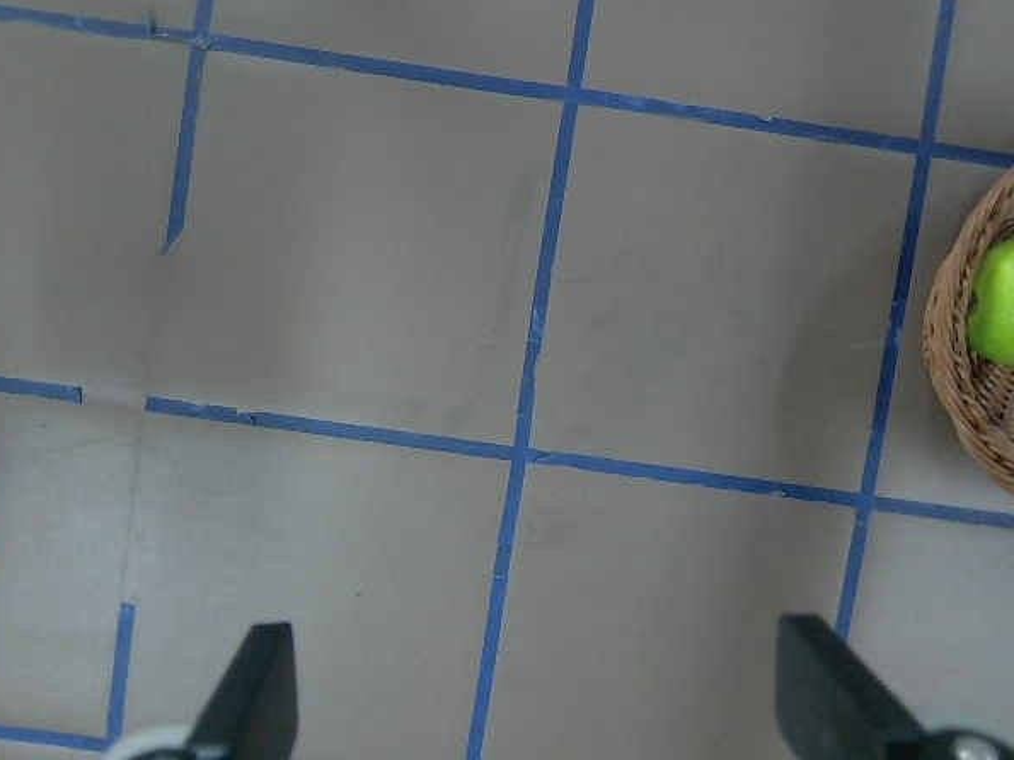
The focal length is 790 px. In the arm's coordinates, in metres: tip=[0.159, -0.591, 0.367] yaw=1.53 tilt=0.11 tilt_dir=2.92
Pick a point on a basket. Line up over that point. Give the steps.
Basket: at (955, 372)
Spot straight below the gripper: (482, 437)
Gap right in the image ≈ 0.273 m
Gap up in the image ≈ 0.039 m
Image right, in the arm's axes = (cos(yaw), sin(yaw)) = (cos(1.53), sin(1.53)) = (0.041, 0.999)
Image up, in the arm's axes = (-sin(yaw), cos(yaw)) = (-0.999, 0.041)
Move = gap right × image right + gap up × image up = 0.273 × (0.041, 0.999) + 0.039 × (-0.999, 0.041) = (-0.028, 0.274) m
Target = tip + move = (0.159, -0.591) + (-0.028, 0.274) = (0.131, -0.317) m
Length of the move = √((-0.028)² + 0.274²) = 0.275 m
Lined up before the move (within 0.02 m)? 0.275 ≥ 0.02, so no
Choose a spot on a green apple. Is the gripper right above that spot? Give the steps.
Green apple: at (982, 317)
Spot straight below the gripper: (482, 437)
Gap right in the image ≈ 0.292 m
Gap up in the image ≈ 0.070 m
Image right, in the arm's axes = (cos(yaw), sin(yaw)) = (cos(1.53), sin(1.53)) = (0.041, 0.999)
Image up, in the arm's axes = (-sin(yaw), cos(yaw)) = (-0.999, 0.041)
Move = gap right × image right + gap up × image up = 0.292 × (0.041, 0.999) + 0.070 × (-0.999, 0.041) = (-0.058, 0.295) m
Target = tip + move = (0.159, -0.591) + (-0.058, 0.295) = (0.101, -0.296) m
Length of the move = √((-0.058)² + 0.295²) = 0.301 m
Lined up (within 0.02 m)? 0.301 ≥ 0.02, so no
